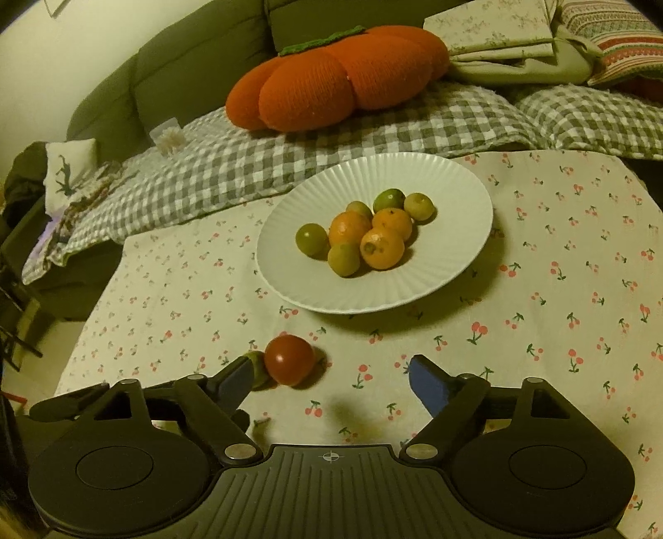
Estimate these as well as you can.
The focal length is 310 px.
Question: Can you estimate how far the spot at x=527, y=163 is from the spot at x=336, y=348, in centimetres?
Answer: 28.5

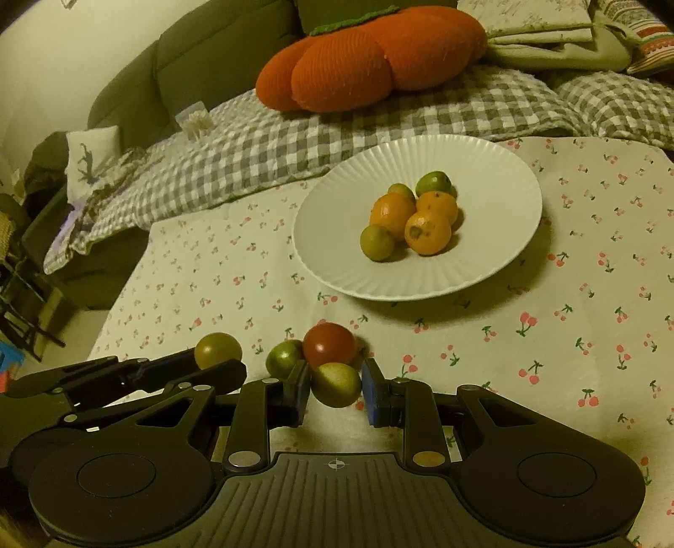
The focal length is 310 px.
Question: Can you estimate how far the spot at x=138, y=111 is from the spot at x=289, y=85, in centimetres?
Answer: 96.0

